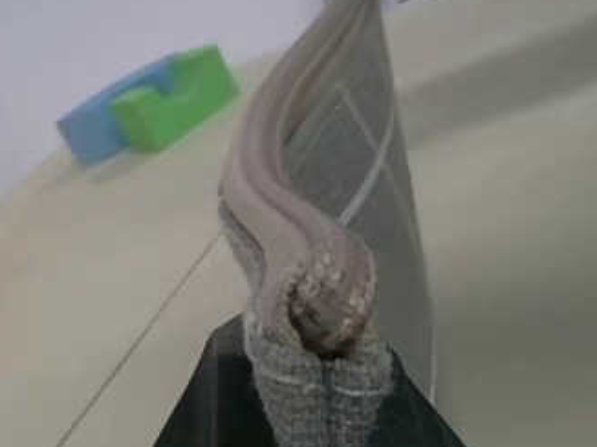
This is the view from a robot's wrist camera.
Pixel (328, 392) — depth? ~6.5 centimeters
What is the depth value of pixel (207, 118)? ~61.8 centimeters
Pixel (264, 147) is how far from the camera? ~11.0 centimeters
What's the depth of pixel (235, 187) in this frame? ~10.0 centimeters
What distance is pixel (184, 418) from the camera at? ~6.7 centimeters
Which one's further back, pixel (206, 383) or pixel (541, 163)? pixel (541, 163)
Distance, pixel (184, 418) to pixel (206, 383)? ~0.4 centimeters
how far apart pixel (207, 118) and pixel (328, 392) ~56.8 centimeters
